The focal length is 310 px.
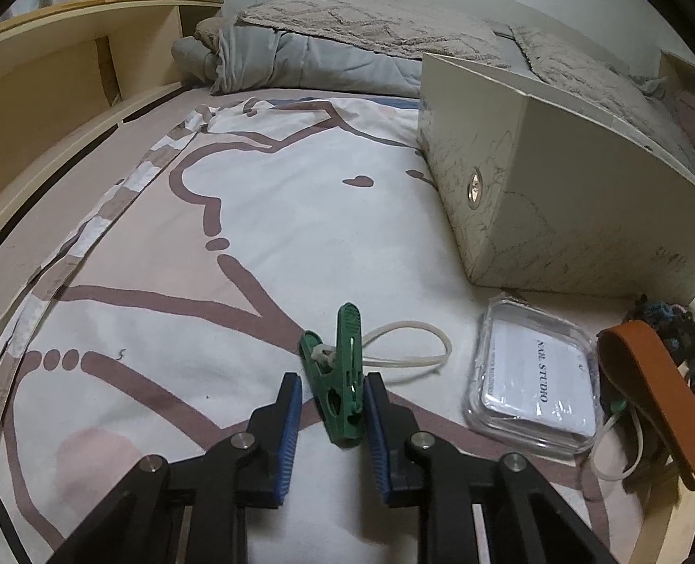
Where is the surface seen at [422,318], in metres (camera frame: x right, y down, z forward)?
(0.038, 0.018, 0.152)

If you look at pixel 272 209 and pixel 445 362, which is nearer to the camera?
pixel 445 362

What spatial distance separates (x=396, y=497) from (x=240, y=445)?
4.2cm

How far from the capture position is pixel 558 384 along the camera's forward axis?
0.377 feet

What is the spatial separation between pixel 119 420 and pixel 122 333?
4.5 cm

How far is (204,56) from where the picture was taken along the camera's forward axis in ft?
1.765

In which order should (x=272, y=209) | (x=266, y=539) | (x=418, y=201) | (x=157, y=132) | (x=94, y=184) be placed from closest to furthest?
(x=266, y=539), (x=272, y=209), (x=418, y=201), (x=94, y=184), (x=157, y=132)

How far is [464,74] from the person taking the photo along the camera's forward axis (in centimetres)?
15.3

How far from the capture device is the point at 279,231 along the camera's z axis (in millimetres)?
188

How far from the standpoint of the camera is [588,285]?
16.4 centimetres

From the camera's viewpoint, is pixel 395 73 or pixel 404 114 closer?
pixel 404 114

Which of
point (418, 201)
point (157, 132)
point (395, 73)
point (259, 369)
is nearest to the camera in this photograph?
point (259, 369)

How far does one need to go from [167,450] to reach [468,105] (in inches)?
9.37

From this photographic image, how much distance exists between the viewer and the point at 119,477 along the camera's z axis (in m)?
0.073

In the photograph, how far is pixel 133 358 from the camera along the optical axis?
0.361ft

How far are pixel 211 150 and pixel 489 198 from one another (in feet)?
0.828

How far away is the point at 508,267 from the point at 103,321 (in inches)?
8.87

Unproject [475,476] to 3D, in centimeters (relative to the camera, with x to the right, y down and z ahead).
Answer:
(3.3, 4.8, 6.0)

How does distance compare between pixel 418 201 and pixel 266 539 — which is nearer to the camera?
pixel 266 539

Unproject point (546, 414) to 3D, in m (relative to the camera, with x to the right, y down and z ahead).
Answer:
(0.087, 0.054, 0.102)

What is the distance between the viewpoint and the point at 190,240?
0.170 meters

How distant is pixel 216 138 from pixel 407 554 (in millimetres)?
362

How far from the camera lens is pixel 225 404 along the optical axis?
0.107 metres
